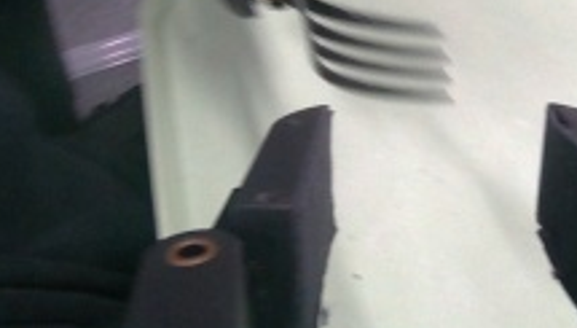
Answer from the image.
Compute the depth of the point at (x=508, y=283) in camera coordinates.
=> 21.1 cm
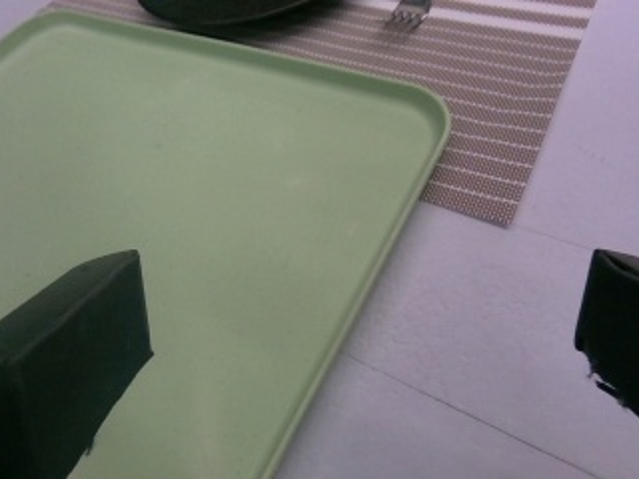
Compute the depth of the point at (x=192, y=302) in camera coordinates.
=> 21.3 cm
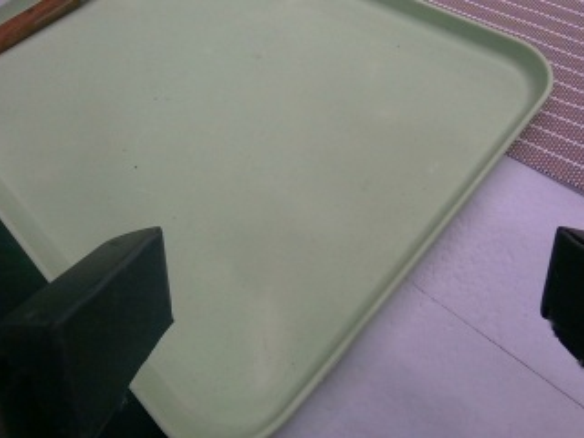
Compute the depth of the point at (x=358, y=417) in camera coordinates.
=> 15.8 cm
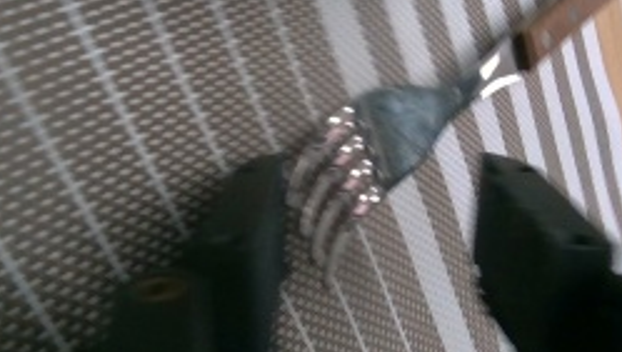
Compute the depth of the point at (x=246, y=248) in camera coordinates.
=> 6.7 cm
